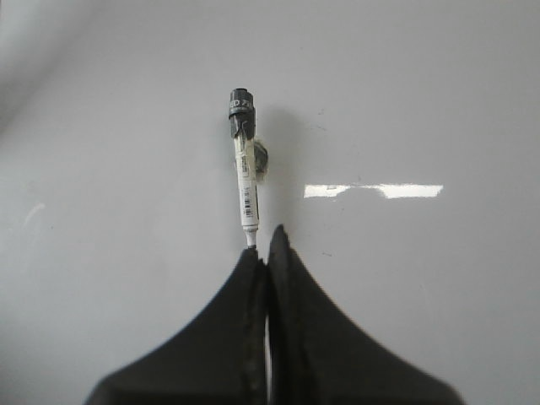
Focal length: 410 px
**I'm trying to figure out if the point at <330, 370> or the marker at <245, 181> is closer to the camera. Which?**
point at <330, 370>

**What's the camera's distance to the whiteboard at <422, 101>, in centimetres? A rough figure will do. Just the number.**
36

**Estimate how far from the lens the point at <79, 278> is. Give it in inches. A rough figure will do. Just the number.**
14

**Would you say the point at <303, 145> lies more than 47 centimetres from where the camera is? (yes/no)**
No.

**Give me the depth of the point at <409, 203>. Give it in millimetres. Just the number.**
356

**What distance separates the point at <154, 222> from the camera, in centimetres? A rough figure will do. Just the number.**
36

